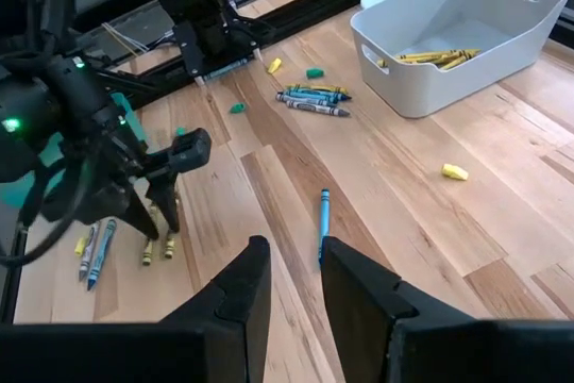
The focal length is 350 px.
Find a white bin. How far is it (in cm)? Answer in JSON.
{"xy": [503, 27], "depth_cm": 42.9}
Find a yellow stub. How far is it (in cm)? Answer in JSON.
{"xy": [454, 171], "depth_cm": 34.0}
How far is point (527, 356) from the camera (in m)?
0.035
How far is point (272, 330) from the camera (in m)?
0.306
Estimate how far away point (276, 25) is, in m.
0.597
